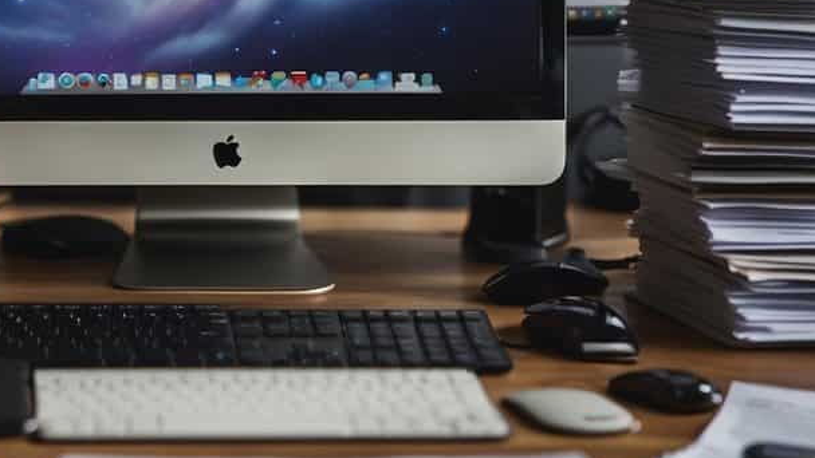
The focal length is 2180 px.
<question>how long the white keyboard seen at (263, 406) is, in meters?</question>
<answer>0.275 m or so.</answer>
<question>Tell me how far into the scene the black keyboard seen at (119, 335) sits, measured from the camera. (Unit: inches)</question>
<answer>Looks like 55.4 in.</answer>
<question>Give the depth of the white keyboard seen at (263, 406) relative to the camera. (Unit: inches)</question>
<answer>Looks like 50.9 in.</answer>
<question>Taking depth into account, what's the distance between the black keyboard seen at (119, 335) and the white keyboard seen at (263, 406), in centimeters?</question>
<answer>Best guess: 14.6 cm.</answer>
